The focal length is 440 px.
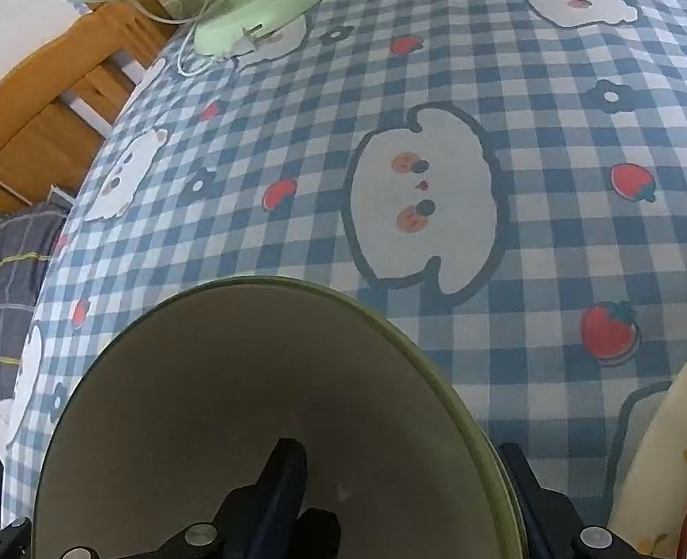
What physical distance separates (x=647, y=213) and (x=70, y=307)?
38.0 cm

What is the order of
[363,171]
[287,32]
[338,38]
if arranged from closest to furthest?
[363,171]
[338,38]
[287,32]

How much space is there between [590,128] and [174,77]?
397 mm

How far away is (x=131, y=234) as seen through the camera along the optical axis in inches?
11.66

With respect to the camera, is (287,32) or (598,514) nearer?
(598,514)

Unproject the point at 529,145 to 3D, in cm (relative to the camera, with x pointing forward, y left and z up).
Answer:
(19.7, -9.0, 7.0)

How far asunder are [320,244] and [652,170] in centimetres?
16.9

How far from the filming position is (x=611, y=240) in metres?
0.16

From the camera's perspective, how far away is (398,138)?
0.23m

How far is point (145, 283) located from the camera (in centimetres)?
26.3

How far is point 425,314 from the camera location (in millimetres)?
178

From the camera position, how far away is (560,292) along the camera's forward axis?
0.16 meters

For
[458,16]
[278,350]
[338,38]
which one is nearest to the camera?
[278,350]

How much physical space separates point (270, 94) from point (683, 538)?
0.34m

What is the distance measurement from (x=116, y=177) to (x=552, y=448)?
1.259ft

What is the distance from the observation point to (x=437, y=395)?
0.06 metres

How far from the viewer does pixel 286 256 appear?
0.729 ft

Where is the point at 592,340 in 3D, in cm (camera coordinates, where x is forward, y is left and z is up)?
(14.5, -9.5, -2.1)

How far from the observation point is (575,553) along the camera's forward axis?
0.196 feet

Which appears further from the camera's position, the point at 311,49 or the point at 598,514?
the point at 311,49

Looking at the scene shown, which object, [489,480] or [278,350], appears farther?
[278,350]

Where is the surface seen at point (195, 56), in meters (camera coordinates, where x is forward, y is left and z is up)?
(0.410, 0.165, 0.244)

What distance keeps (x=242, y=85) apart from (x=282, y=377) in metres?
0.30
